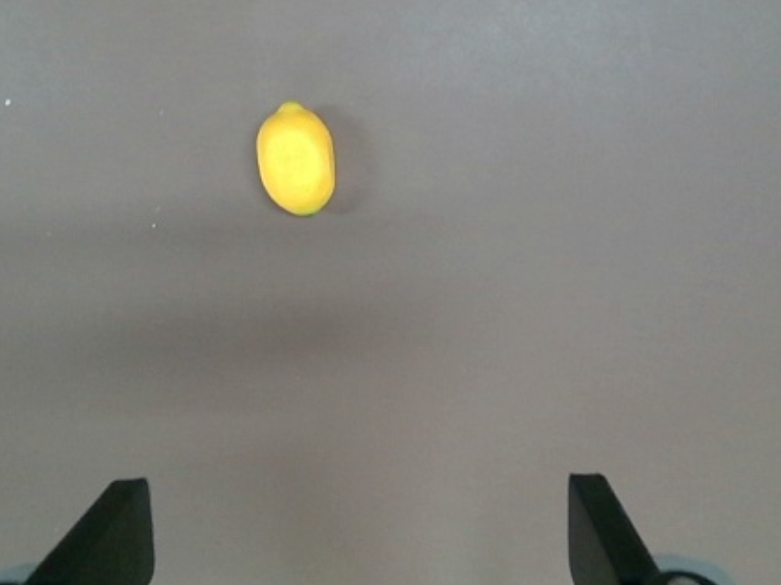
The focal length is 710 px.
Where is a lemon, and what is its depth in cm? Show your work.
Position in the image: (295, 145)
Endpoints: (295, 103), (295, 214)
Span in pixels = 214 - 103 = 111 px
Physical span ~ 8.8 cm
Depth = focal length * physical span / span in pixels = 710 * 8.8 / 111 = 56.3 cm
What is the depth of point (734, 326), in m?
0.627
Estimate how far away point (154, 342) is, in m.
0.636
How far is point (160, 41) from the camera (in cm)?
58.7
